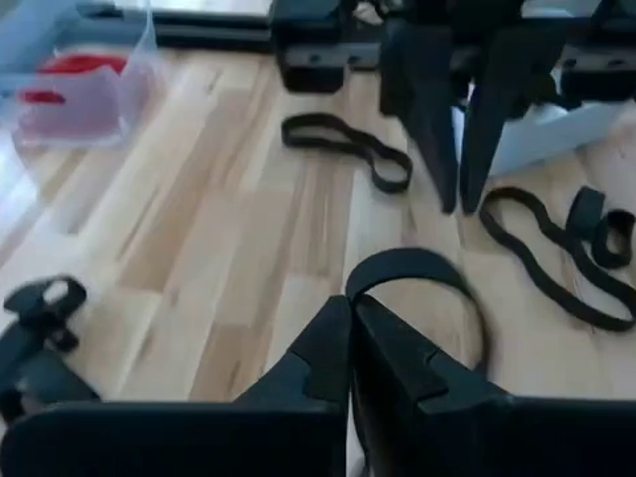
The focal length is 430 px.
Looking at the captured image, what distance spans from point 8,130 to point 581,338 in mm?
530

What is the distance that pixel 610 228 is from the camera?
0.347 meters

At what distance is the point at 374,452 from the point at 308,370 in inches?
1.10

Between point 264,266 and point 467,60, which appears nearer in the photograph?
point 467,60

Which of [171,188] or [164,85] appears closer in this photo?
[171,188]

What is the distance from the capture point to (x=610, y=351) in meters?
0.290

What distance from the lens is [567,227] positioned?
0.358 m

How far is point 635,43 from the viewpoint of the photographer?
18.7 centimetres

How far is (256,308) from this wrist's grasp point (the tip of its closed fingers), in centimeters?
21.0

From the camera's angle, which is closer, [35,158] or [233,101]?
[35,158]

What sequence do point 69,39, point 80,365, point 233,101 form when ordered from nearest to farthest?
point 80,365 → point 233,101 → point 69,39

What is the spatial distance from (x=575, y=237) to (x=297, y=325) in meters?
0.232

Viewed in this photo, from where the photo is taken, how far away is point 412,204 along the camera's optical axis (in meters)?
0.383

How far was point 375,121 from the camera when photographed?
46.6cm

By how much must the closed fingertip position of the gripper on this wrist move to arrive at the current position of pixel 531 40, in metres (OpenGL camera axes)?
(0.079, 0.101, -0.067)

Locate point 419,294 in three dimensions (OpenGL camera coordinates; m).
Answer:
(0.075, -0.042, -0.319)

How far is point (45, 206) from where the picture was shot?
0.375 m

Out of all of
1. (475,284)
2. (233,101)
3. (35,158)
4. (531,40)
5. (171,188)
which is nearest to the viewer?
(531,40)

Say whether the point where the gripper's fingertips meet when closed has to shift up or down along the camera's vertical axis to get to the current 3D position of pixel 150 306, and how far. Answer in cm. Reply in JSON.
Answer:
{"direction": "down", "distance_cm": 3.0}

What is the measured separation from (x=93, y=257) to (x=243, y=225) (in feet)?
0.396

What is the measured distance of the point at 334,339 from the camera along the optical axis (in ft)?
0.256

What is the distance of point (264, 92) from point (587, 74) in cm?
36.5

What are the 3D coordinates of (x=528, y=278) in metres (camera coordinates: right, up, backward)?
(0.161, -0.031, -0.330)

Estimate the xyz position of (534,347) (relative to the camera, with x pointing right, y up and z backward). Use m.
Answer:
(0.148, -0.075, -0.292)

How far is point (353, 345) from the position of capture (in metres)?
0.084

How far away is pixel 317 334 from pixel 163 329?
24.8 cm

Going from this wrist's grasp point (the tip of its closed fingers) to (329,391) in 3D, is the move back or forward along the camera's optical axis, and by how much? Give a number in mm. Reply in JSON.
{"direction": "back", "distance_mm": 50}
